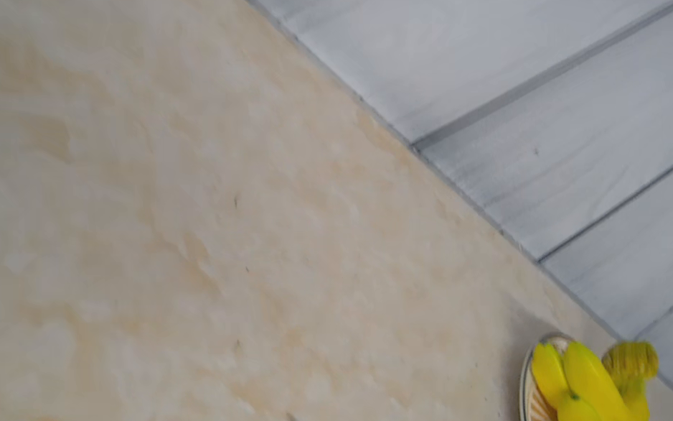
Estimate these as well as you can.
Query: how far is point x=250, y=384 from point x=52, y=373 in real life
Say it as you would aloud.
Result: thirteen centimetres
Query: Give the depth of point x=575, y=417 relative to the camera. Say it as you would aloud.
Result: fifty-one centimetres
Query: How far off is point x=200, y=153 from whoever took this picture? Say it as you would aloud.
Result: thirty-seven centimetres
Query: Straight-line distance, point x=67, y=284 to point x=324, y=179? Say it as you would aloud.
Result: twenty-four centimetres
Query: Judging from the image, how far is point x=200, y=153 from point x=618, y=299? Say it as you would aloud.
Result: sixty-one centimetres
